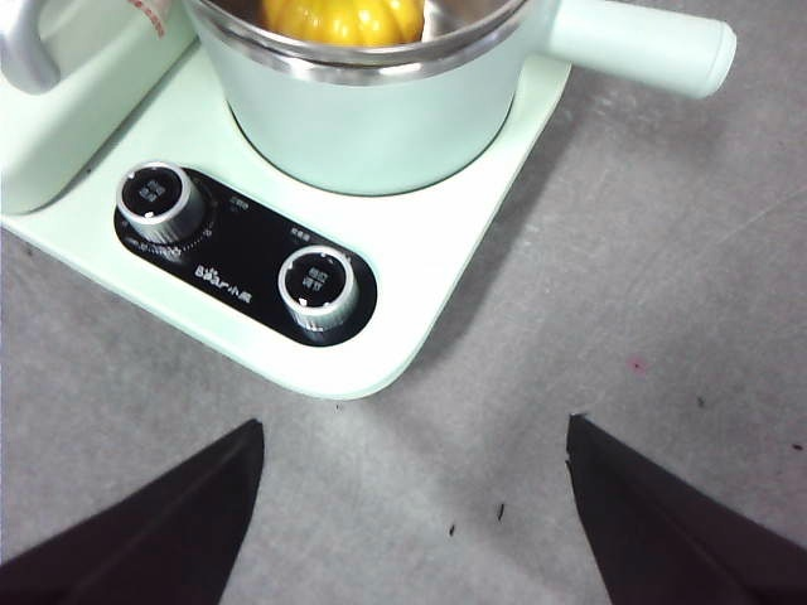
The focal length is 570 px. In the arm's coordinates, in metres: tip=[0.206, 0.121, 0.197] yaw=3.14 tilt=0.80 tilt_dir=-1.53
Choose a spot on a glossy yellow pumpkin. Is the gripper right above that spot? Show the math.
Glossy yellow pumpkin: pixel (332, 22)
Going straight down, the gripper lands at: (426, 507)
Offset right in the image ≈ -0.040 m
Offset up in the image ≈ 0.191 m
Image right, in the arm's axes = (cos(yaw), sin(yaw)) = (cos(3.14), sin(3.14)) = (-1.000, 0.002)
Image up, in the arm's axes = (-sin(yaw), cos(yaw)) = (-0.002, -1.000)
Move = offset right · image right + offset up · image up = -0.040 · (-1.000, 0.002) + 0.191 · (-0.002, -1.000) = (0.040, -0.191) m
New position = tip + move = (0.206, 0.121) + (0.040, -0.191) = (0.246, -0.070) m
Length of the move = √(0.040² + (-0.191)²) = 0.195 m
Lined up (within 0.02 m)? 0.195 ≥ 0.02, so no
